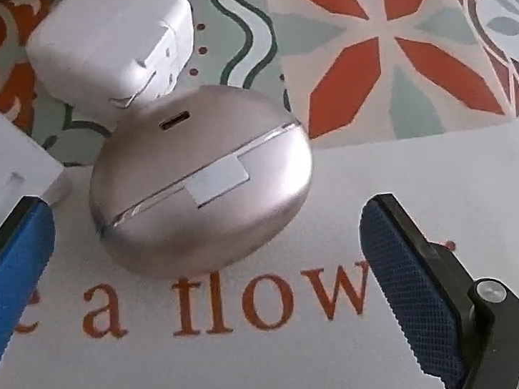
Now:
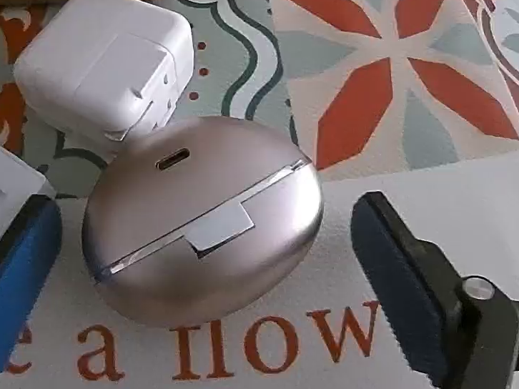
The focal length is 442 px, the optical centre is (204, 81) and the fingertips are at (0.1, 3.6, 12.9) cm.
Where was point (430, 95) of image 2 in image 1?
[417, 72]
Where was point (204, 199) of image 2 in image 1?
[203, 154]
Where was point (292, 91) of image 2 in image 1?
[285, 67]
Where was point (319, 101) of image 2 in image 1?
[311, 76]
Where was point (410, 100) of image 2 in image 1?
[398, 76]
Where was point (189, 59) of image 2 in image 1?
[189, 36]
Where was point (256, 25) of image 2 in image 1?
[252, 8]
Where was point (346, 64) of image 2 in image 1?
[336, 43]
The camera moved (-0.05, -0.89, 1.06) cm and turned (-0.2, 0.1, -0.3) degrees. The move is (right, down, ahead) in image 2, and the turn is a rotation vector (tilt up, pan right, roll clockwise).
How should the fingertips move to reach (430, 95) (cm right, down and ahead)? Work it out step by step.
Same point in image 1: (417, 72)
Lens distortion: too large to triangulate
Depth by eye ≈ 14.5 cm
Right of the camera ≈ 8.2 cm
Down from the camera ≈ 0.5 cm
Offset = (right, down, depth) − fingertips = (8.2, 0.5, 14.5) − (0.1, 3.6, 12.9) = (8.1, -3.1, 1.6) cm
Between the fingers? no
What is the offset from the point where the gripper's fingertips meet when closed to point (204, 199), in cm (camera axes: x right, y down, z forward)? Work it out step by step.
Same point in image 1: (203, 154)
Lens distortion: small
With the camera's turn undone = (203, 154) rotated by (0.2, -0.1, 0.3) degrees = (202, 152)
Disparity in y = 152 − 199 = -47 px
Pixels from centre = 152 − 81 = 71 px
Depth = (focal length × move down − pixels from centre × move ahead) ÷ disparity = (442 × (-0.89) − 71 × 1.06) ÷ (-47) = (-393.38 − 75.26) ÷ (-47) = -468.64 ÷ (-47) = 10.0 cm
Right of the camera = (x − centre x) × depth ÷ focal length = (204 − 204) × 10.0 ÷ 442 = 0.0 cm
Down from the camera = (y − centre y) × depth ÷ focal length = (199 − 81) × 10.0 ÷ 442 = 2.7 cm
Offset = (right, down, depth) − fingertips = (0.0, 2.7, 10.0) − (0.1, 3.6, 12.9) = (-0.1, -0.9, -2.9) cm
Between the fingers? maybe
